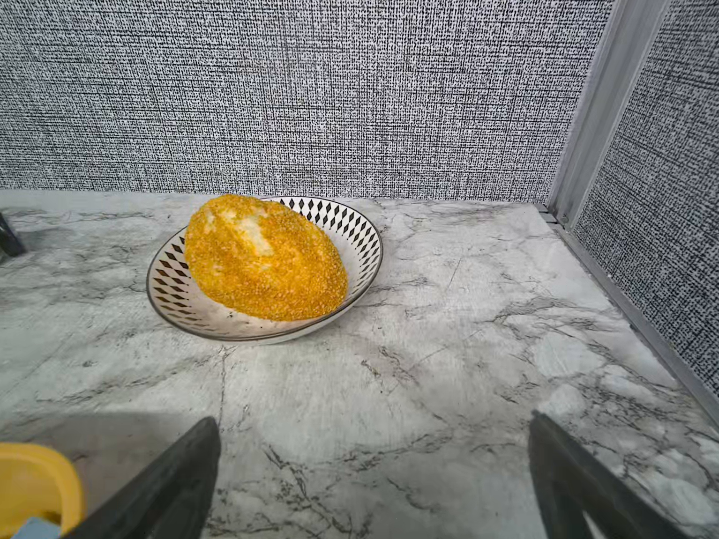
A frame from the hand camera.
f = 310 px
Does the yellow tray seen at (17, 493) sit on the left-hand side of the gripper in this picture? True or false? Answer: True
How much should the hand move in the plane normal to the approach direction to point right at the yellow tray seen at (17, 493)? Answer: The gripper should go 0.147 m left and 0.050 m down.
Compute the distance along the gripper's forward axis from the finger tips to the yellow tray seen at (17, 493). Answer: 0.011 m or so.
